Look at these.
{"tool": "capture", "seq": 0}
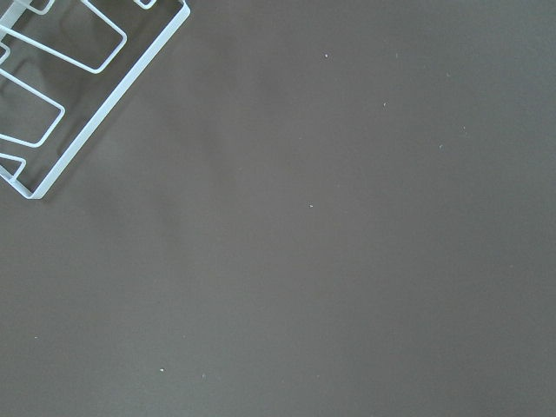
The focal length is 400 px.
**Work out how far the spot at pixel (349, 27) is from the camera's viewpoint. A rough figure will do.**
0.35 meters

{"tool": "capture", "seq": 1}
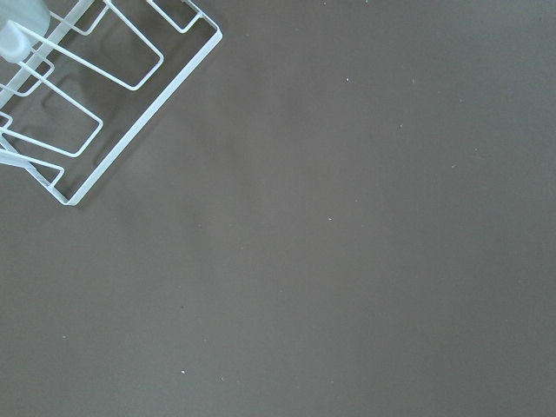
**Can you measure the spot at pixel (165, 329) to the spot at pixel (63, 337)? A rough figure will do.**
0.11 meters

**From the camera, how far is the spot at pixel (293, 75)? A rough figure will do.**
0.39 meters

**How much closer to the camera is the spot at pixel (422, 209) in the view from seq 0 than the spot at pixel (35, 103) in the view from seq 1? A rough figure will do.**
0.06 meters

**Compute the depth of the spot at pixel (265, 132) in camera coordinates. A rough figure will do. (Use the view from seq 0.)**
0.36 meters

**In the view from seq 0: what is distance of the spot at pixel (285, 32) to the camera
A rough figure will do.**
0.36 meters

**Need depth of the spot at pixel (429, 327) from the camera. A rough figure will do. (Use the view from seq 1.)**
0.37 meters

